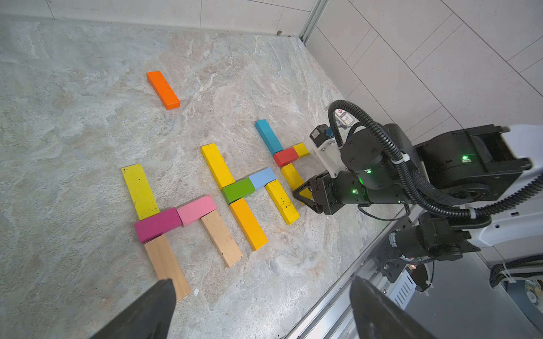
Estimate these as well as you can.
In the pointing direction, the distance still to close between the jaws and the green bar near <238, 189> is 25 cm.
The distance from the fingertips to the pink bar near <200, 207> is 25 cm.
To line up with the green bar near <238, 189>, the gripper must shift left.
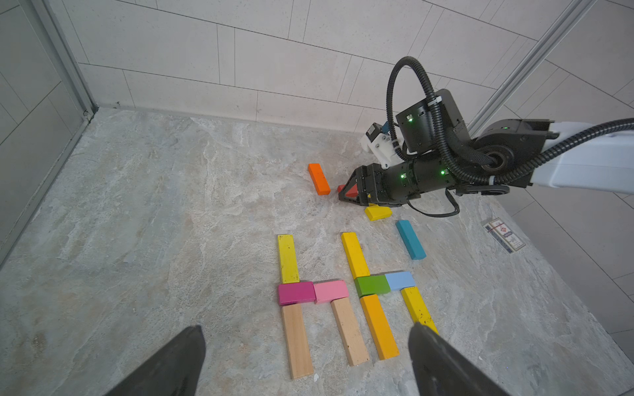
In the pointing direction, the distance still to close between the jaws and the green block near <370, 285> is 23 cm.
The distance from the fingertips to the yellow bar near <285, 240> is 31 cm.
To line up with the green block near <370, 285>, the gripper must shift right.
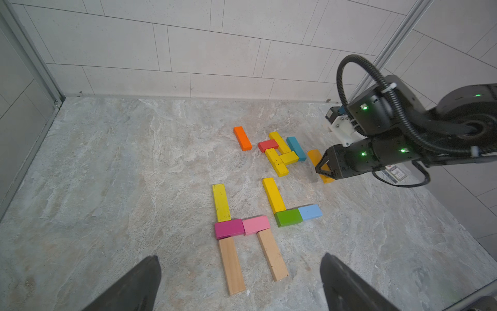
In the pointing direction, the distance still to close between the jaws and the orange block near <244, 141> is 42 cm.
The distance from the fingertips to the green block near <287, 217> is 32 cm.
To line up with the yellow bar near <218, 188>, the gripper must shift left.
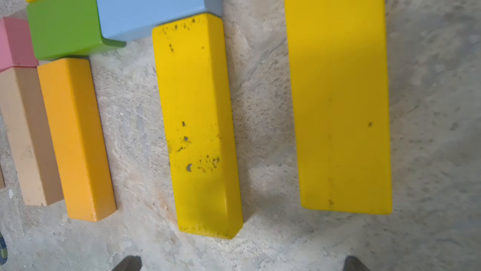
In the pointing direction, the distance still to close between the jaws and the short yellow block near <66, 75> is 7 cm.
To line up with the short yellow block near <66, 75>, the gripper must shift left.
